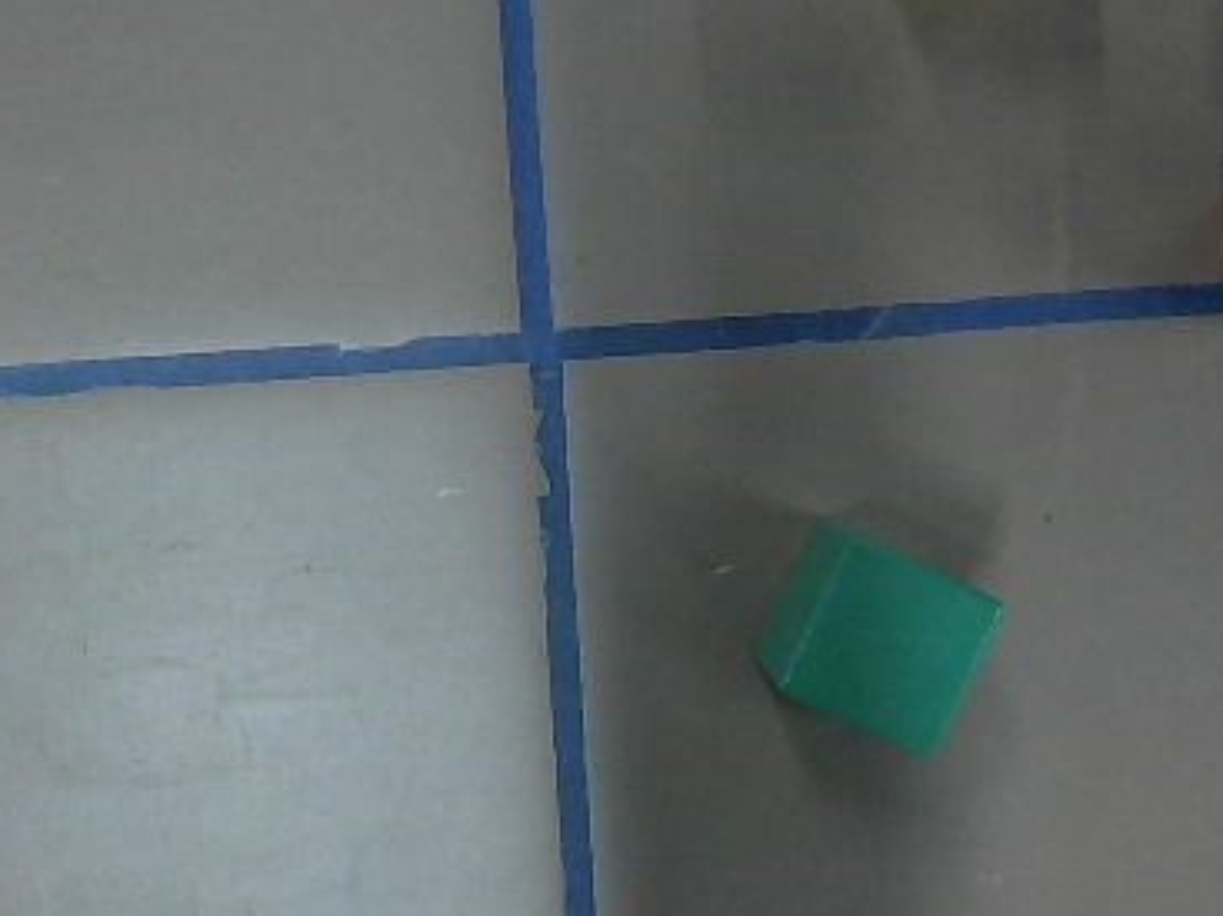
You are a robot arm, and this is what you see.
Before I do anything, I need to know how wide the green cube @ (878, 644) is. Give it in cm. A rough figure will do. About 6 centimeters across.
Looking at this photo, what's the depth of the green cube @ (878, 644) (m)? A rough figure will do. It's roughly 0.44 meters from the lens.
